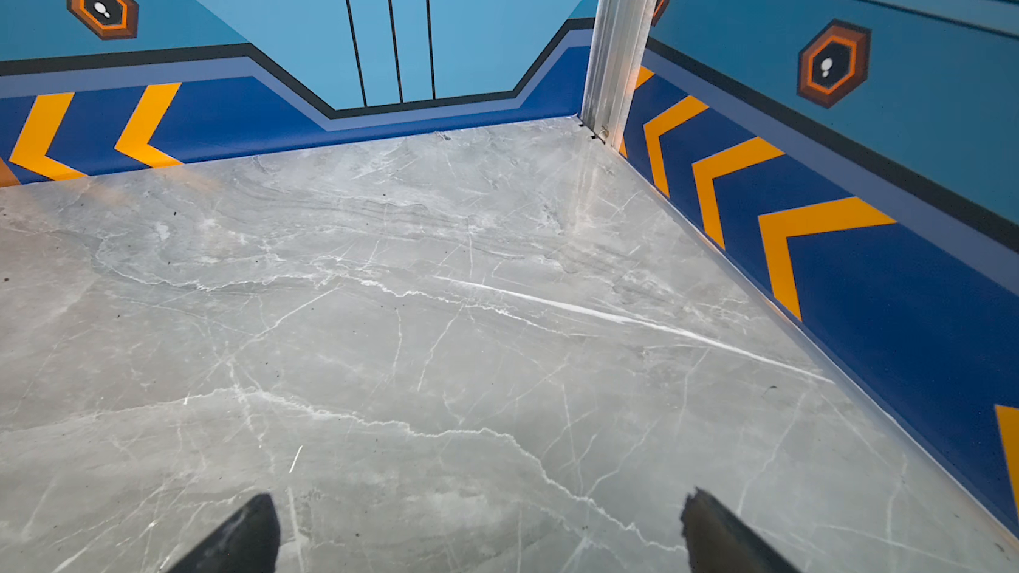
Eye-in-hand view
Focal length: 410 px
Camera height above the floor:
18.6 cm
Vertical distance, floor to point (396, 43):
7.2 cm
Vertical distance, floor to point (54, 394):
0.0 cm
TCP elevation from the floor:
8.5 cm
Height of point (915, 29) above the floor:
12.8 cm
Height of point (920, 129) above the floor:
9.0 cm
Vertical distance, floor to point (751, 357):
0.0 cm
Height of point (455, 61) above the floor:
5.2 cm
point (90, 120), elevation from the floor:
3.4 cm
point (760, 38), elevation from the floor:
10.2 cm
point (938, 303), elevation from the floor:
2.2 cm
